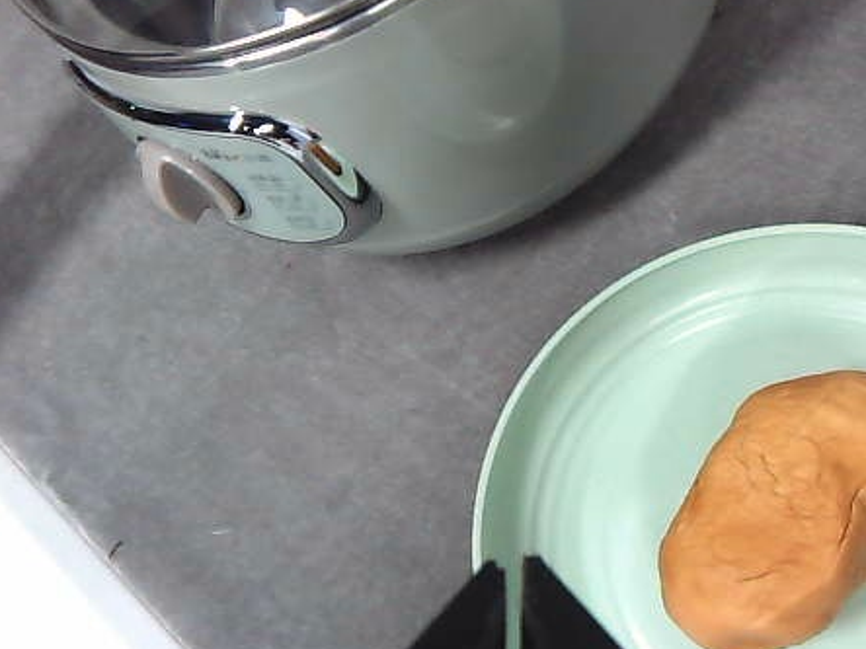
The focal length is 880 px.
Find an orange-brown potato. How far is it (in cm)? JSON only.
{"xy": [796, 511], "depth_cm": 23.2}
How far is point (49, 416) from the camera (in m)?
0.413
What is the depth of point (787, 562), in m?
0.233
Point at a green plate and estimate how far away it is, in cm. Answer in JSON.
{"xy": [611, 400], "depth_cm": 31.3}
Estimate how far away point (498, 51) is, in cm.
25.8
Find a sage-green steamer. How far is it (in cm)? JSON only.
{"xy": [457, 88], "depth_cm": 26.3}
